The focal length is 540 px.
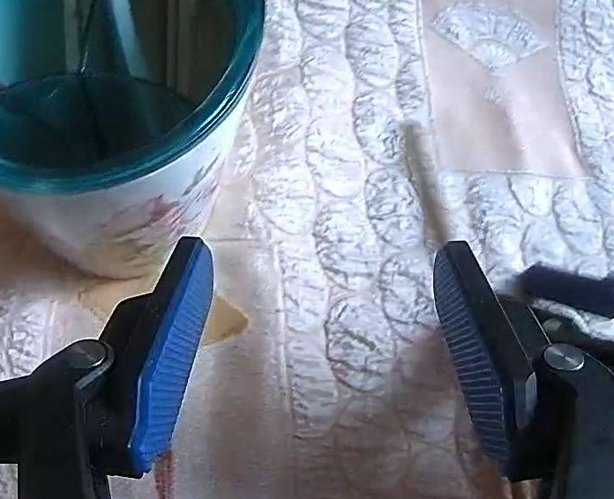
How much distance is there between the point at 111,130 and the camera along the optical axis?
0.604 ft

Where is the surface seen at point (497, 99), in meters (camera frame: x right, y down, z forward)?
(0.114, -0.086, 0.300)

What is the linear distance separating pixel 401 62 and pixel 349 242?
0.377 ft

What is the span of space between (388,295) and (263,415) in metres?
0.079

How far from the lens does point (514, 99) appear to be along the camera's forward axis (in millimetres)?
301

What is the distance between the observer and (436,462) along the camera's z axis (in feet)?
0.735

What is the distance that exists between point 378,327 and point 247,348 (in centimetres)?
5.9

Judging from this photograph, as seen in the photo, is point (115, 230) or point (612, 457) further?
point (115, 230)

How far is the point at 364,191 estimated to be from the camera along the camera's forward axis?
10.61 inches

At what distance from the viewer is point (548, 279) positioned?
0.240 metres

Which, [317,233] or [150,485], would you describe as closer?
[150,485]

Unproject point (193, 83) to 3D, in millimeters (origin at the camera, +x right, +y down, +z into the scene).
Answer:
(-43, -61, 194)

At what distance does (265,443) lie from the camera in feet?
0.718

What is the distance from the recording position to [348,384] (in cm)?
23.3

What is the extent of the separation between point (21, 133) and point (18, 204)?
0.119 feet

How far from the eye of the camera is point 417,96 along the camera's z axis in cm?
29.2

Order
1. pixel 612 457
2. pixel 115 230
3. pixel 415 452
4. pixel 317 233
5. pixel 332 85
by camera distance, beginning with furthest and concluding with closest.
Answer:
pixel 332 85
pixel 317 233
pixel 415 452
pixel 115 230
pixel 612 457

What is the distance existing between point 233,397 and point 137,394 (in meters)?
0.150

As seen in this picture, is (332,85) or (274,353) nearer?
(274,353)

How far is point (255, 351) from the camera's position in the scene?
0.765ft

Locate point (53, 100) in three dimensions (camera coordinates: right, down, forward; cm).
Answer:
(-8.7, -4.7, 16.6)

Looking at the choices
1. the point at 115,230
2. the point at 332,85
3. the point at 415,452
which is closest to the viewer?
the point at 115,230

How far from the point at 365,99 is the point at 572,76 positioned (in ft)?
0.471
